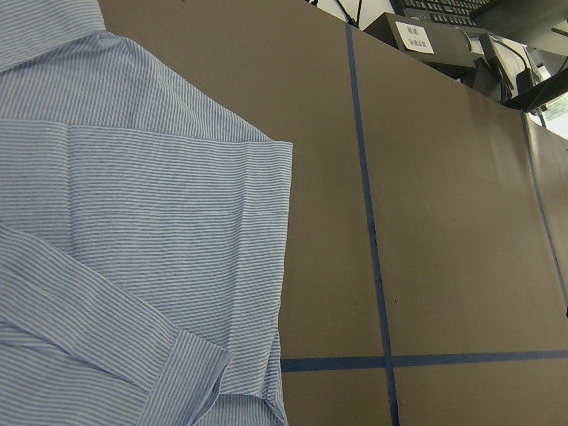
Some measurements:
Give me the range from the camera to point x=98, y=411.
around 265 mm
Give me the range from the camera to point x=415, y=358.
around 455 mm
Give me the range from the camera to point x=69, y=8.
around 340 mm
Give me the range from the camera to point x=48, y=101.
around 321 mm
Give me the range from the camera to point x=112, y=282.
around 299 mm
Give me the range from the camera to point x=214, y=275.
around 346 mm
